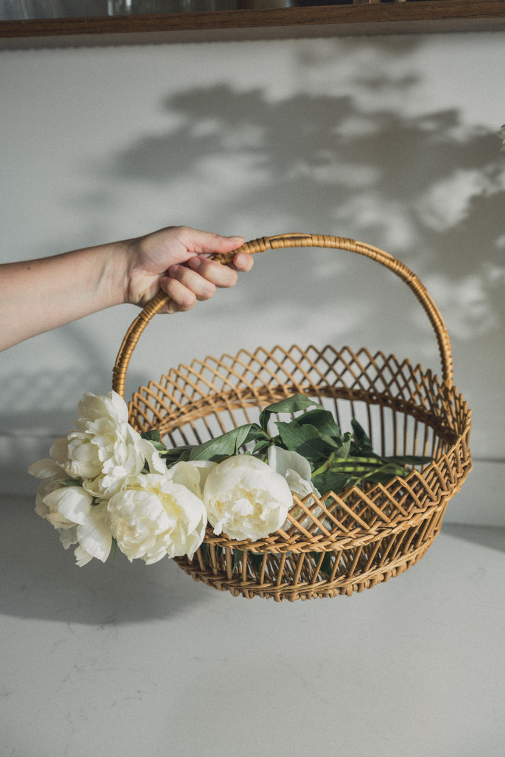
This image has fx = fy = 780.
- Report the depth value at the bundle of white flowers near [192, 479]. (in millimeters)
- Around 725 mm.
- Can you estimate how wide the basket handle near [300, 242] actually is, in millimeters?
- Around 326 mm.
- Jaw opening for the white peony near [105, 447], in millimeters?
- Around 86 mm.
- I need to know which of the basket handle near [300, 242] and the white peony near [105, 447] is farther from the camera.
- The basket handle.
